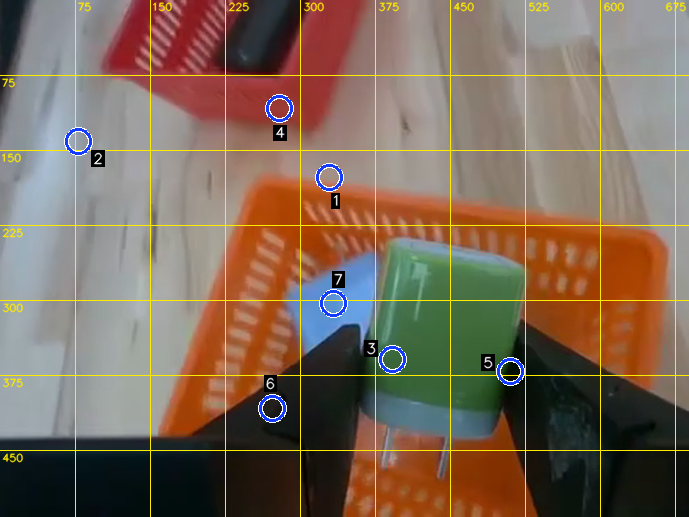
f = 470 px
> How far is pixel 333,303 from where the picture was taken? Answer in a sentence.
It's about 0.194 metres away.
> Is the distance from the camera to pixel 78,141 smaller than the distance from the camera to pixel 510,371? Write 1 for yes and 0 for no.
0
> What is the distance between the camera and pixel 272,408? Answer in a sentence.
It's 0.066 metres away.
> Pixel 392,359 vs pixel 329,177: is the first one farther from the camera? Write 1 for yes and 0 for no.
0
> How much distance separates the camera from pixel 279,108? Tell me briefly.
0.245 metres from the camera.
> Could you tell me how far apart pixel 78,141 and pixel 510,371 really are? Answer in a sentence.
It's about 0.337 metres.
